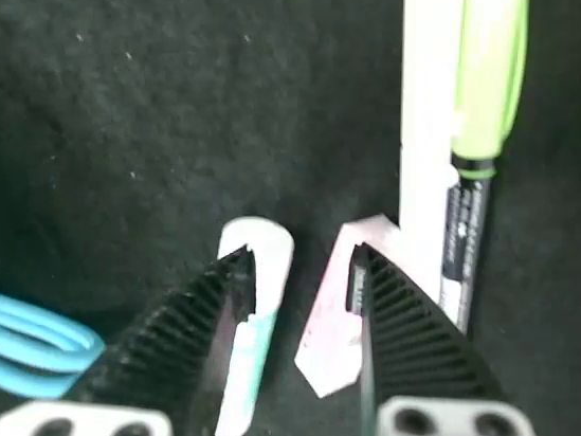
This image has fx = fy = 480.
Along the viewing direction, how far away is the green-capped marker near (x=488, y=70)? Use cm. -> Approximately 10.8 centimeters
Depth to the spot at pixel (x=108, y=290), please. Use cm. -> Approximately 16.1 centimeters
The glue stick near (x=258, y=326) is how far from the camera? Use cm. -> Approximately 13.8 centimeters
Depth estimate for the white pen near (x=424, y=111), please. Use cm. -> Approximately 11.5 centimeters
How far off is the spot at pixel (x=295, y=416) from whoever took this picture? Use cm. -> Approximately 19.3 centimeters
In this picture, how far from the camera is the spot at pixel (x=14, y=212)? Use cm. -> Approximately 14.7 centimeters
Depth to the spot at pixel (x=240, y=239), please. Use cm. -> Approximately 13.6 centimeters
